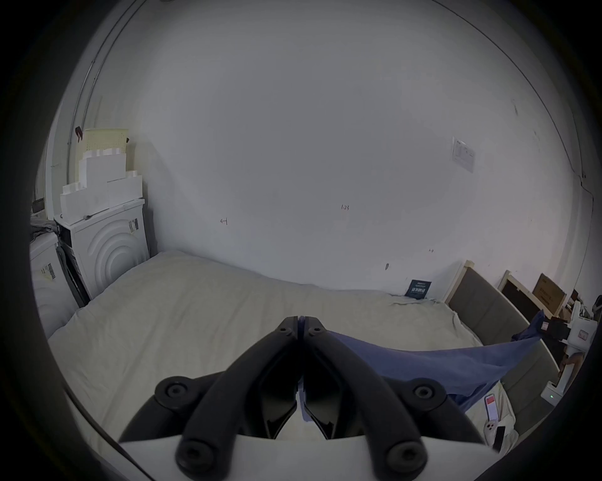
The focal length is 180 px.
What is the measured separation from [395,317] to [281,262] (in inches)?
27.63

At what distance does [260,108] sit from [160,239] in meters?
1.11

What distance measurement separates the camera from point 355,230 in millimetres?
902

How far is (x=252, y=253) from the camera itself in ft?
3.28

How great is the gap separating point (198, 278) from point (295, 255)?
543mm

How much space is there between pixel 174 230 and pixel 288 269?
2.696 ft

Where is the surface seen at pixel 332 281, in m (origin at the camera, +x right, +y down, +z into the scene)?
(0.183, 0.239, 1.017)

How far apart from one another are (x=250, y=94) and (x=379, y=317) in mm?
1323

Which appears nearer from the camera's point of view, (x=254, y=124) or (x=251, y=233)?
(x=254, y=124)

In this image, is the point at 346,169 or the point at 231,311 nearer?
the point at 231,311

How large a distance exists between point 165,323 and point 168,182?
0.86 meters

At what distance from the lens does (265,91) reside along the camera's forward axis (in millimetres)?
681

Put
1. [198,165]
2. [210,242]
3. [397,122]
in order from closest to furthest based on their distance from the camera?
[397,122] < [198,165] < [210,242]

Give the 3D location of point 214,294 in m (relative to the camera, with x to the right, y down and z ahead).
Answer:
(-0.407, 0.252, 0.744)

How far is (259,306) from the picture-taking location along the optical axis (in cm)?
75.1

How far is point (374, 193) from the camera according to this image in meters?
0.83

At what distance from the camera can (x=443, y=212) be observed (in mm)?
813

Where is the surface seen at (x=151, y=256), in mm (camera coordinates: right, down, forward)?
(-1166, 124, 1054)

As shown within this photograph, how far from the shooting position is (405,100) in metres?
0.62

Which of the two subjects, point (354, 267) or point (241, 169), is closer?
point (241, 169)

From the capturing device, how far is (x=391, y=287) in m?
1.00

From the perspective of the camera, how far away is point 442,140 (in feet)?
2.20

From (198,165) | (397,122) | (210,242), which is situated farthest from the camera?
(210,242)
